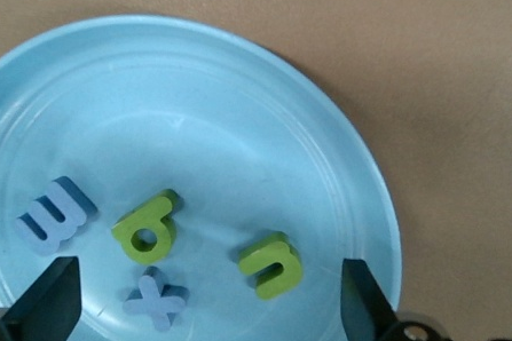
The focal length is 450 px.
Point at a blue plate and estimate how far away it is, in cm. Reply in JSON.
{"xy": [134, 105], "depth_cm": 18.8}
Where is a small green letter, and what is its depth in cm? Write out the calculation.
Pixel: (144, 231)
Edges: (139, 206), (168, 251)
Apparent size = √((168 - 139)² + (251 - 206)²) = 54 px
Real size ≈ 2.4 cm
Distance = focal length × real size / apparent size = 450 × 2.4 / 54 = 20.0 cm
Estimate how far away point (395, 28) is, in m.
0.175
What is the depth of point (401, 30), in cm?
17.5
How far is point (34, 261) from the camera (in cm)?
21.0
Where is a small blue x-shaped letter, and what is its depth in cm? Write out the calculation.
Pixel: (155, 299)
Edges: (138, 287), (174, 314)
Apparent size = √((174 - 138)² + (314 - 287)²) = 45 px
Real size ≈ 2.1 cm
Distance = focal length × real size / apparent size = 450 × 2.1 / 45 = 21.0 cm
